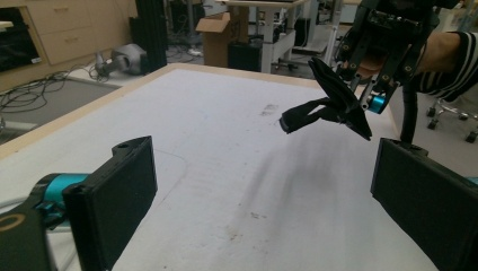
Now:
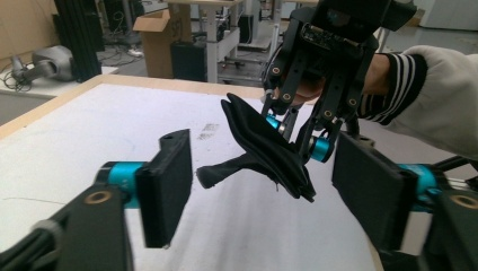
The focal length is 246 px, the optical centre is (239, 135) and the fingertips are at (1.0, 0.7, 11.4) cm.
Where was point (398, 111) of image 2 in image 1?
[465, 87]
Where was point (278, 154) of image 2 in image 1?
[347, 90]
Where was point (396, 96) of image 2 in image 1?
[463, 71]
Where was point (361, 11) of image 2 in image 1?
out of view
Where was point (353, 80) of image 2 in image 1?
[410, 52]
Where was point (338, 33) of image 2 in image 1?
[400, 15]
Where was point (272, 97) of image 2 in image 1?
[342, 67]
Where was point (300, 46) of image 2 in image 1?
[366, 28]
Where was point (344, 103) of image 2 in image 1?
[400, 70]
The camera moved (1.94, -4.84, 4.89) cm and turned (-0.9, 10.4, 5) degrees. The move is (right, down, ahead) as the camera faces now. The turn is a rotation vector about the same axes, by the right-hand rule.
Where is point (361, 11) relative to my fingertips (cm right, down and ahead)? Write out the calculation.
In image 1: out of view, so can't triangulate
Depth ≈ 16.1 cm
Right of the camera = (x - centre x) · depth / focal length = (361 - 239) · 16.1 / 246 = 8.0 cm
Down from the camera = (y - centre y) · depth / focal length = (11 - 135) · 16.1 / 246 = -8.1 cm
From the fingertips = (right, down, depth) - fingertips = (8.0, -8.1, 16.1) - (1.0, 0.7, 11.4) = (7.0, -8.8, 4.7) cm
Between the fingers? no
